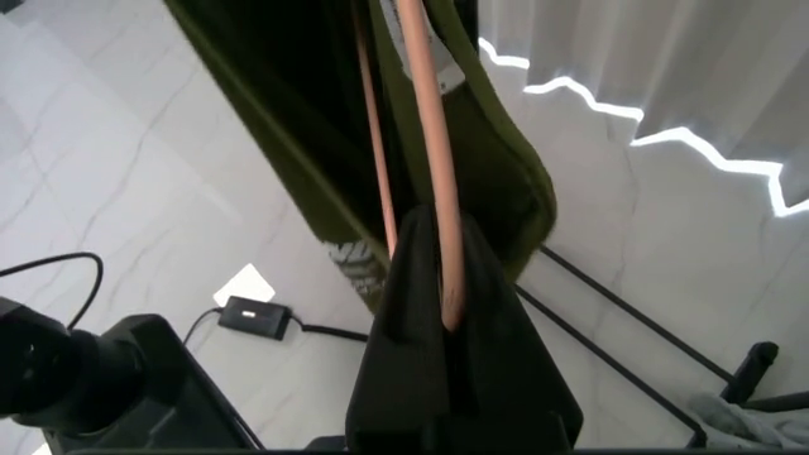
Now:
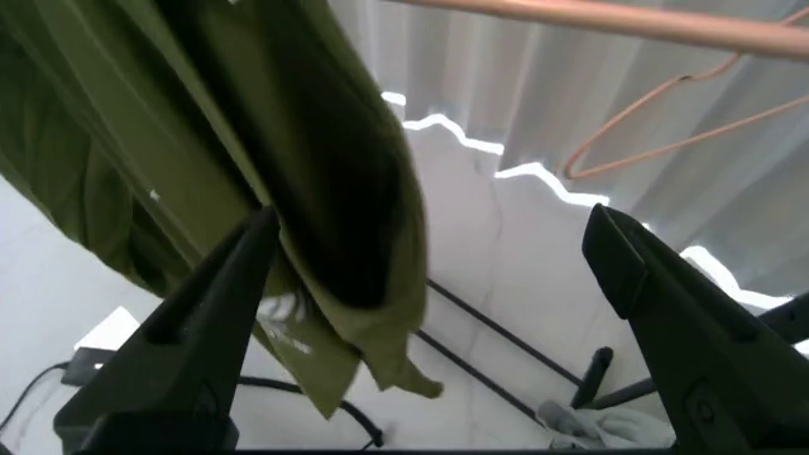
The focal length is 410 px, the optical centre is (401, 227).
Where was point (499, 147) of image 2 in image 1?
[638, 112]
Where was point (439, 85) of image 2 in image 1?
[569, 43]
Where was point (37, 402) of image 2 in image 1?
[199, 341]
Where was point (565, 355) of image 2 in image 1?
[712, 347]
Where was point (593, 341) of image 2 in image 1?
[751, 334]
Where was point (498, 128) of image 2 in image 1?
[637, 90]
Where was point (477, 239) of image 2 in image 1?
[607, 212]
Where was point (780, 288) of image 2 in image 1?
out of view
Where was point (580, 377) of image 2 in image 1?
[732, 372]
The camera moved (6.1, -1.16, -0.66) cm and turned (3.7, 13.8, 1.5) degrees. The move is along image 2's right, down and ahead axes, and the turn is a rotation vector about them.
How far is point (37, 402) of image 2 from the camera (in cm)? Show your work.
Same point in image 1: (199, 341)
Lens distortion: too large to triangulate
Depth ~ 107.5 cm
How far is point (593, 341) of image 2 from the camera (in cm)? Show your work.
Same point in image 1: (751, 334)
Lens distortion: too large to triangulate
Depth ~ 112.7 cm
